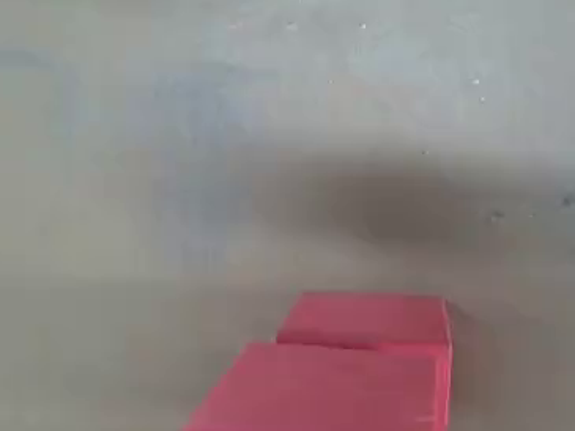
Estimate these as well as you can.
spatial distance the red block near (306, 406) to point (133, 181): 17 centimeters
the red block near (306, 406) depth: 13 centimeters
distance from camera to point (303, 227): 26 centimeters
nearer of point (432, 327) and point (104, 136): point (432, 327)
